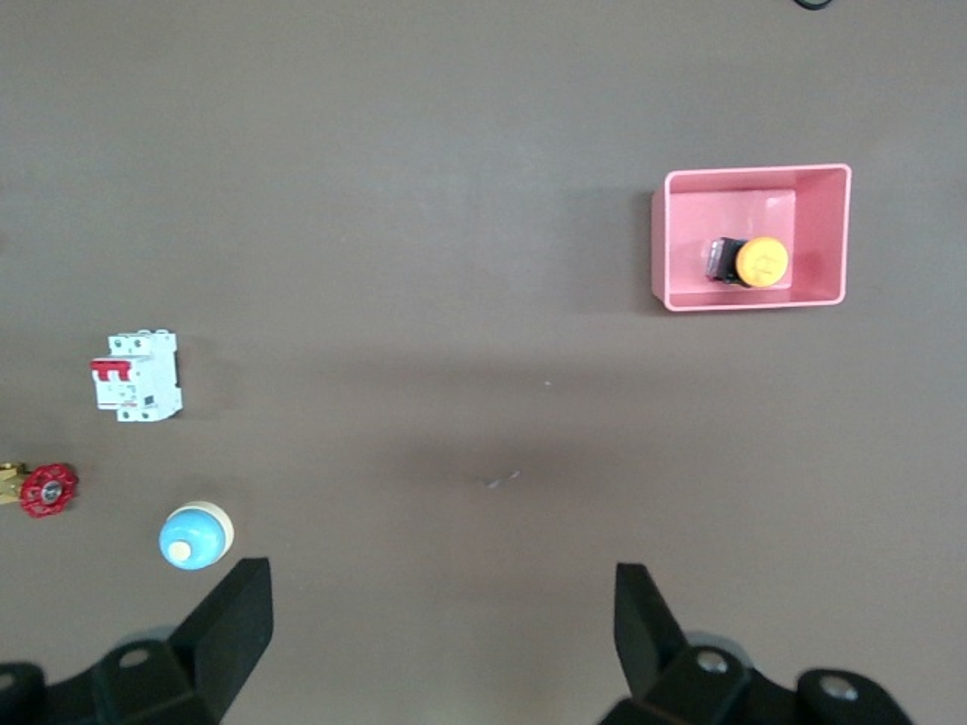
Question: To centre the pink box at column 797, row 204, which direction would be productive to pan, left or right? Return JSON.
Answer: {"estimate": "right"}

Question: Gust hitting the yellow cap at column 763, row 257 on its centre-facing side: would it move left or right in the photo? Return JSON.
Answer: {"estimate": "right"}

